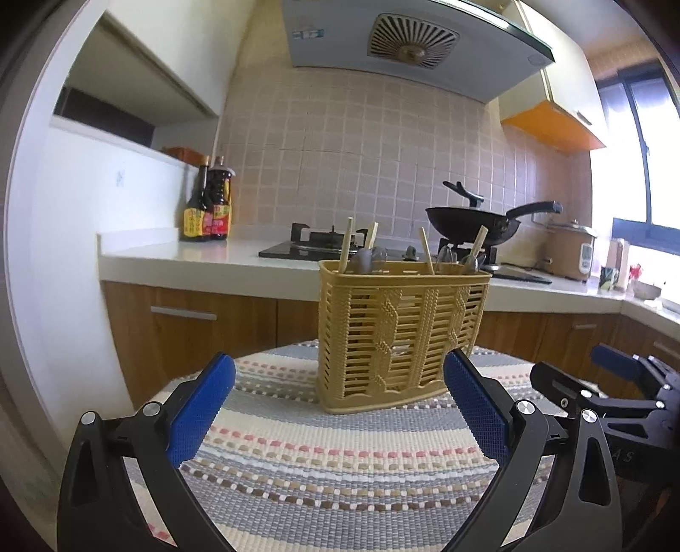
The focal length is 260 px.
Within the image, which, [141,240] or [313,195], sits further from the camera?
[313,195]

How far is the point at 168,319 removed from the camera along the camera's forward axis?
1.355 ft

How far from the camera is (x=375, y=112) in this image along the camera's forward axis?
2.936ft

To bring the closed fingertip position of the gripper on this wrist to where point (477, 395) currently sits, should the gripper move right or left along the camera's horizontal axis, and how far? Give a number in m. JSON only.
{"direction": "right", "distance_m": 0.050}

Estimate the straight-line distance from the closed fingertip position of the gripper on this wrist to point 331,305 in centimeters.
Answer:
9.7

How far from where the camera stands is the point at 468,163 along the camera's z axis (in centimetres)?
95.9

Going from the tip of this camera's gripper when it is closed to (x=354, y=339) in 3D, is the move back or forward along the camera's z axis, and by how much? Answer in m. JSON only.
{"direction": "forward", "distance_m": 0.102}

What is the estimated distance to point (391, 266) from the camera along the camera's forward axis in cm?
29.9

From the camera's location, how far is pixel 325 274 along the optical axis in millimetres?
229

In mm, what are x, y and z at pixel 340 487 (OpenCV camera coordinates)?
(0, 162, 158)

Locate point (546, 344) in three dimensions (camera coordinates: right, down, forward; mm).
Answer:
(520, 159, 494)

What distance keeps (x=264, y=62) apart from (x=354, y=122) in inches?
20.14

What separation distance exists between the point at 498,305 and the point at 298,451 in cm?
43.0

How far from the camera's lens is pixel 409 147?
935 millimetres

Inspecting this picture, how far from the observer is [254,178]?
925 mm

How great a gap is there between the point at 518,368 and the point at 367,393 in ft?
0.86

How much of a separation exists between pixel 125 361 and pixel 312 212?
80.4cm

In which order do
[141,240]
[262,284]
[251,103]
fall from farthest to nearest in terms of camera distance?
[251,103], [141,240], [262,284]

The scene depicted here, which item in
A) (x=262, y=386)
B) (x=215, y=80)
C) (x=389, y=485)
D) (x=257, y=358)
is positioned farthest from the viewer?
(x=215, y=80)

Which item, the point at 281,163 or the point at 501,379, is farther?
the point at 281,163

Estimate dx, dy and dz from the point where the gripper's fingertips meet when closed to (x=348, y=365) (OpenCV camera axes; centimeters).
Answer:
(0.8, 4.5, 11.1)

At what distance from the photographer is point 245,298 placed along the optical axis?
0.41 m

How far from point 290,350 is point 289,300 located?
0.267ft

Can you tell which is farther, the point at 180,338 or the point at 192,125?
the point at 192,125

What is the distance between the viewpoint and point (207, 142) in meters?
0.84

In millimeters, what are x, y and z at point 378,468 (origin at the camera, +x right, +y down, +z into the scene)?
(32, 158, 179)

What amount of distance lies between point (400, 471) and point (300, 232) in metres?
0.64
